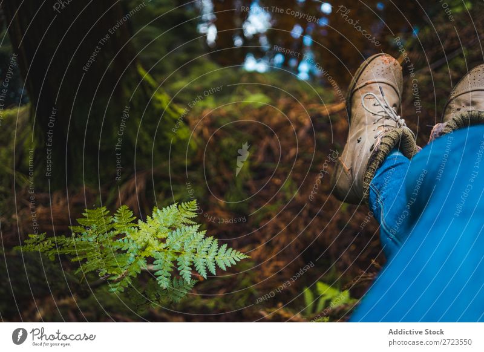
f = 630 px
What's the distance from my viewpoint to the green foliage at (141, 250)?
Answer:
982 mm
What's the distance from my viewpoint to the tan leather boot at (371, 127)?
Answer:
1175 mm
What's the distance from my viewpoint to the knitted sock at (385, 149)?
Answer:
1089 mm
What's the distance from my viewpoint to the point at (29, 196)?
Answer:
1269 mm
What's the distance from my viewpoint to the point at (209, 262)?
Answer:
948 mm
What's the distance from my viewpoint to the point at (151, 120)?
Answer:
1334 mm
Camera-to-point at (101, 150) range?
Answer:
1277 mm
